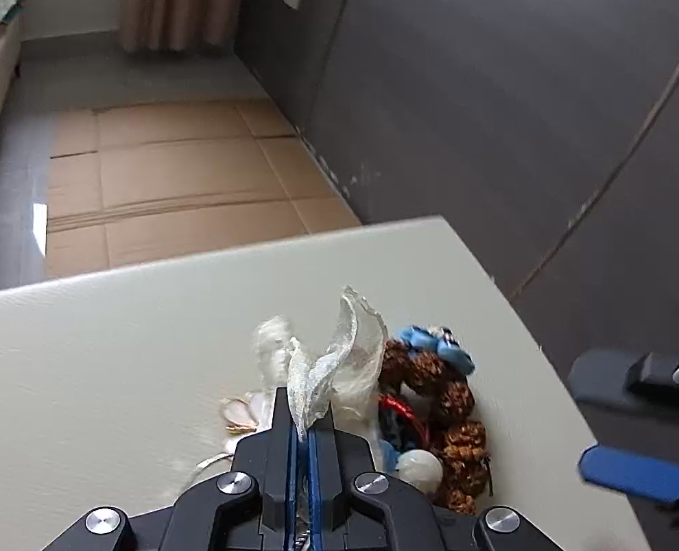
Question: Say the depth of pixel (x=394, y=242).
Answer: 25.9 centimeters

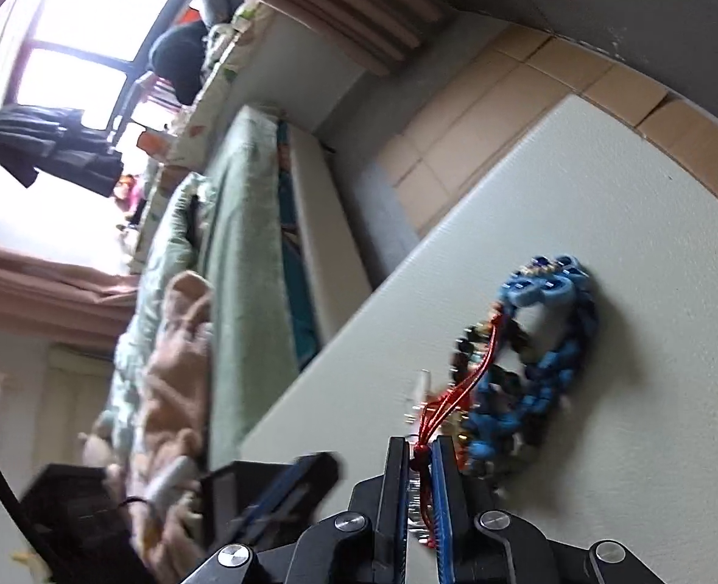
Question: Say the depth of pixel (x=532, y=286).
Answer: 13.4 centimeters

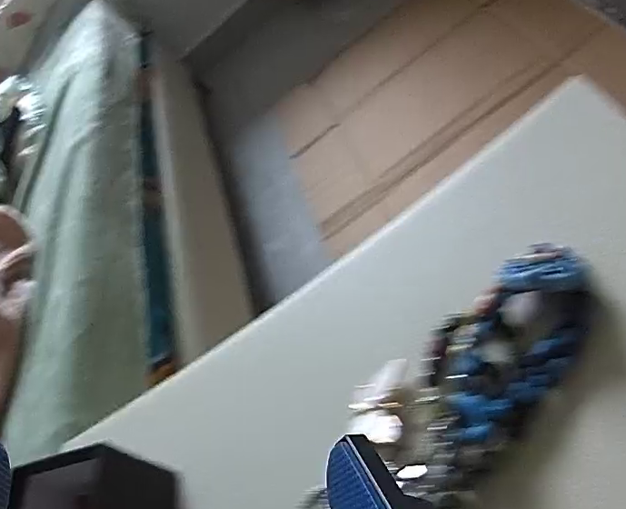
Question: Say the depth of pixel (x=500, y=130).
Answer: 88.5 centimeters

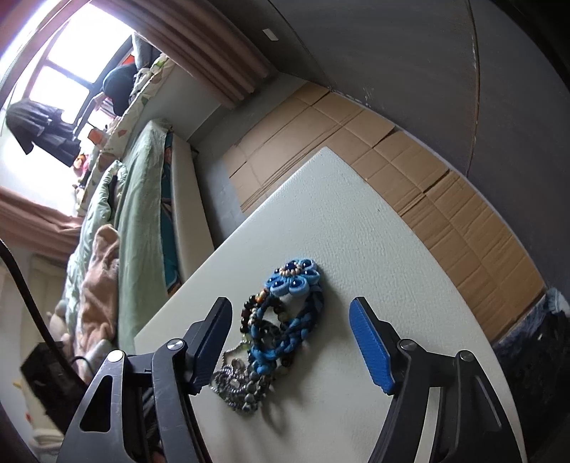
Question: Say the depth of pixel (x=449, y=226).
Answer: 46.7 centimeters

